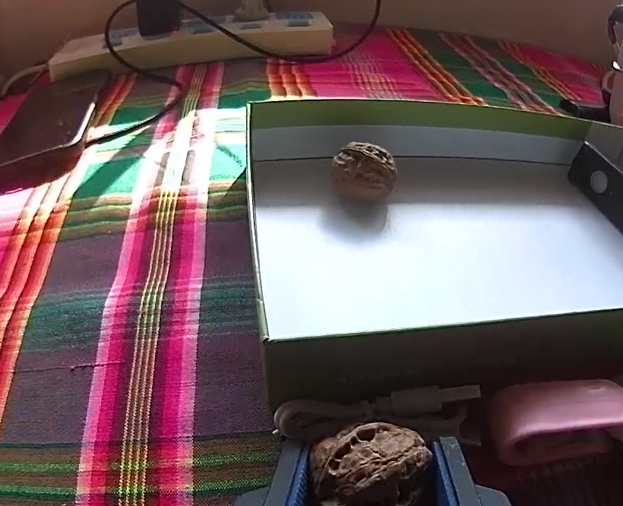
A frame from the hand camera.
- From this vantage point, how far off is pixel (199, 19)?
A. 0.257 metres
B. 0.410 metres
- B
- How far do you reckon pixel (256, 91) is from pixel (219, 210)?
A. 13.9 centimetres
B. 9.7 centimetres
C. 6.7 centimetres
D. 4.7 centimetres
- A
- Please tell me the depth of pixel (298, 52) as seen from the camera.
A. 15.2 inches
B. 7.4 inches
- A
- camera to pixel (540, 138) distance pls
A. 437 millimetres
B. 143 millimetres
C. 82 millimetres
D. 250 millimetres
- D
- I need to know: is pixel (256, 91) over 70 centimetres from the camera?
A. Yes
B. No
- B
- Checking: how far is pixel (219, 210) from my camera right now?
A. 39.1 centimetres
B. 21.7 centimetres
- B
